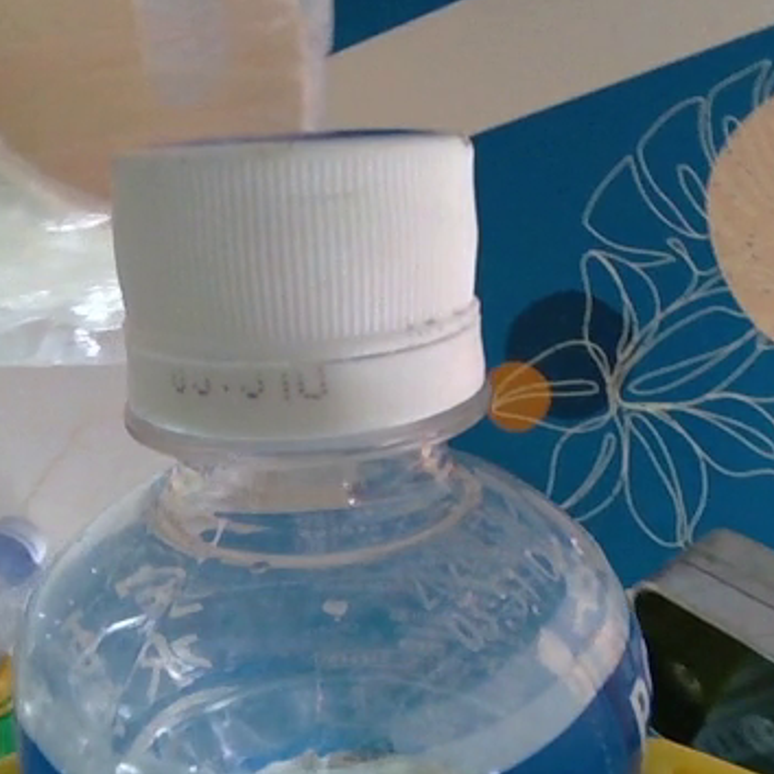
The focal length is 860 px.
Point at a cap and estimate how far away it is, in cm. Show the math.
Position in the image: (302, 309)
Edge pixels: (127, 301), (472, 277)
Size in pixels = sqrt((472 - 127)^2 + (301 - 277)^2) = 346 px
Actual size ≈ 3.1 cm
Depth = focal length * actual size / size in pixels = 860 * 3.1 / 346 = 7.7 cm
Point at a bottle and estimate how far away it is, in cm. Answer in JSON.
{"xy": [335, 670], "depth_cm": 7.0}
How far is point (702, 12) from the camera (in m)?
0.669
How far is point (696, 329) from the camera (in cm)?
70.4
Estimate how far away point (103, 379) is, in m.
0.640
